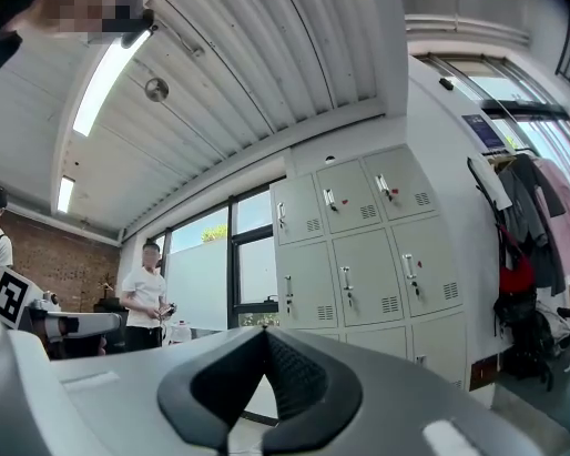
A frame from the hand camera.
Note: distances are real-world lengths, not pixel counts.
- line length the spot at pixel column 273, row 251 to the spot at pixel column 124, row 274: 12 feet.
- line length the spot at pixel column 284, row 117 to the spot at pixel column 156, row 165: 6 feet.
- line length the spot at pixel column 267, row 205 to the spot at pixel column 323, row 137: 3 feet.
